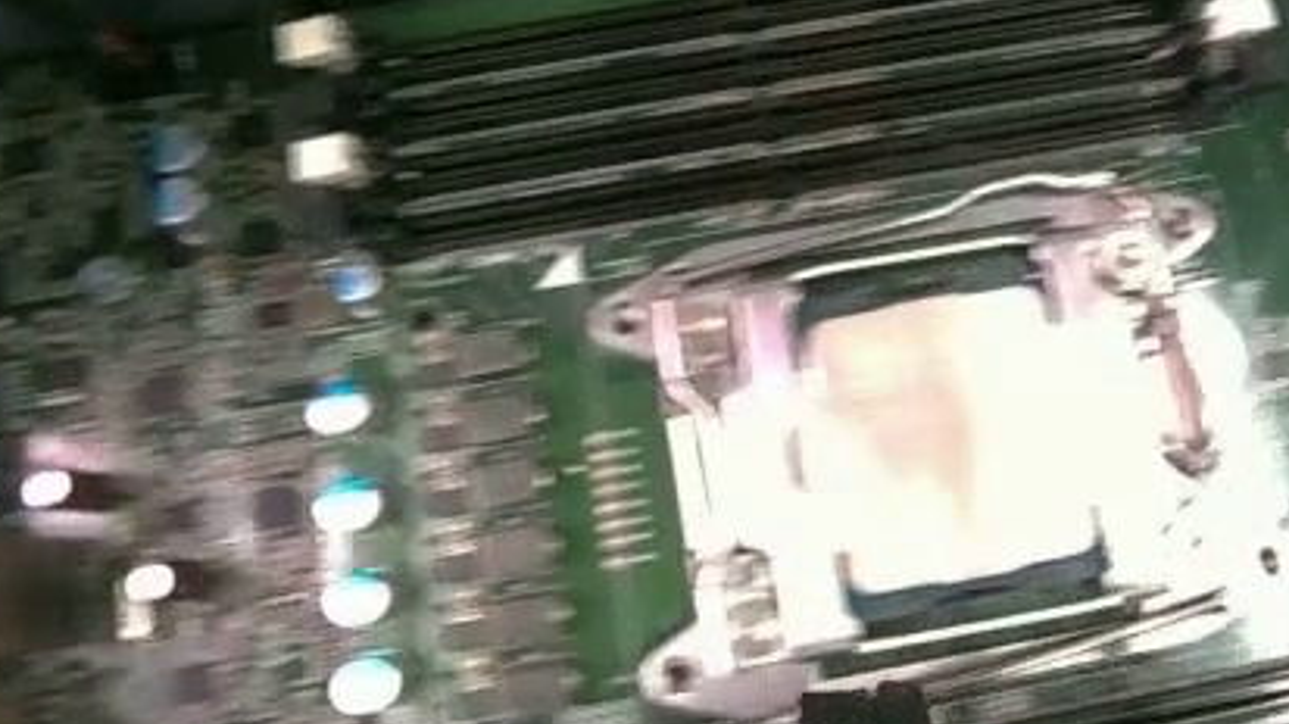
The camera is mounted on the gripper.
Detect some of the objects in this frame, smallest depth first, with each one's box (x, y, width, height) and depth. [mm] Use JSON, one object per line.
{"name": "black memory slot", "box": [375, 94, 811, 159], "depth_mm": 202}
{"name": "black memory slot", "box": [387, 50, 755, 143], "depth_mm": 205}
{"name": "black memory slot", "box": [384, 28, 786, 144], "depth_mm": 208}
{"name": "black memory slot", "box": [378, 6, 789, 144], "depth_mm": 208}

